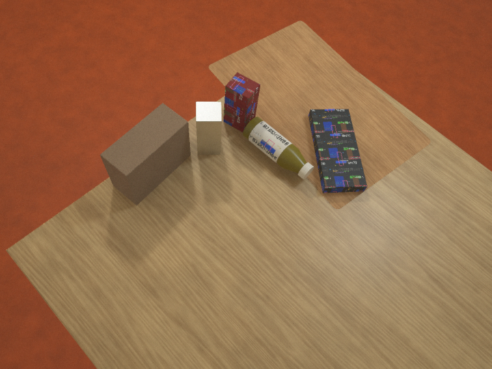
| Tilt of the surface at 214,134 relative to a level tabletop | 90 deg |
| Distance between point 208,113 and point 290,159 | 0.171 meters |
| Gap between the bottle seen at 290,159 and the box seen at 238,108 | 0.008 meters |
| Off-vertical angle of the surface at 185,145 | 0 deg |
